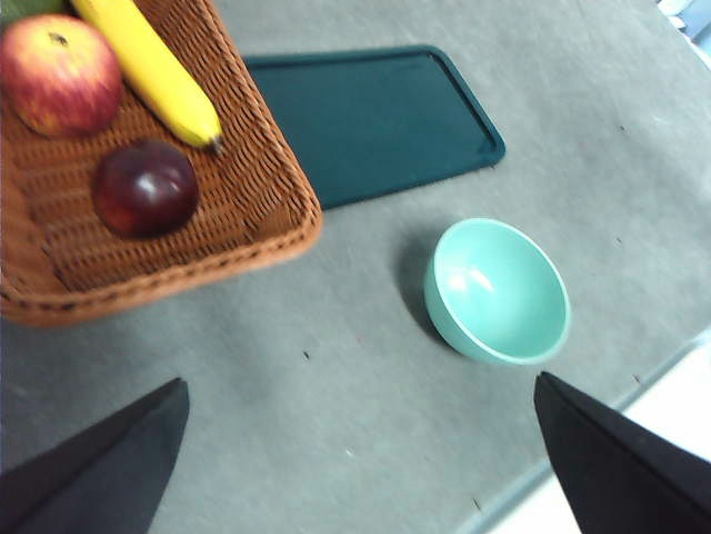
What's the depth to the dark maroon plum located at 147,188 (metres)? 0.298 metres.
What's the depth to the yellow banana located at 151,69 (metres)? 0.359 metres.
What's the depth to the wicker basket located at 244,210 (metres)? 0.379 metres.
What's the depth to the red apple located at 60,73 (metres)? 0.304 metres.
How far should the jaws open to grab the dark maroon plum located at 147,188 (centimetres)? 6.3 centimetres.
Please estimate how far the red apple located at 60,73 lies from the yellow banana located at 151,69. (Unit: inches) 2.7 inches.
